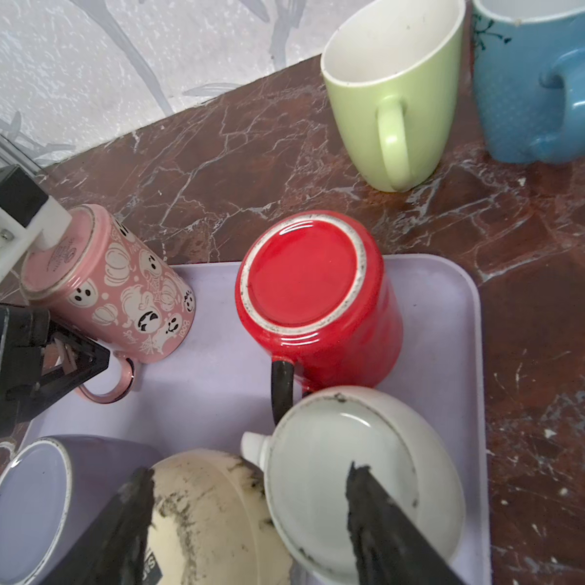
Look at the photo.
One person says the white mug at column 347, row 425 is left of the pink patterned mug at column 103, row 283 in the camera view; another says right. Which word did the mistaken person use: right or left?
Left.

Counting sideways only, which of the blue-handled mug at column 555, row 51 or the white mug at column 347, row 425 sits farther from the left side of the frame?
The blue-handled mug.

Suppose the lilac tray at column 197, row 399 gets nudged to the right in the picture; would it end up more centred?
Yes.

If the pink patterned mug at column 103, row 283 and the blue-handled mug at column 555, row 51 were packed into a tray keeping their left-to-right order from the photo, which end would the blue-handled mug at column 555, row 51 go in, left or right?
Right.

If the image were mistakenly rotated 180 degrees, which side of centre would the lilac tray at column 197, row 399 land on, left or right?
Right.

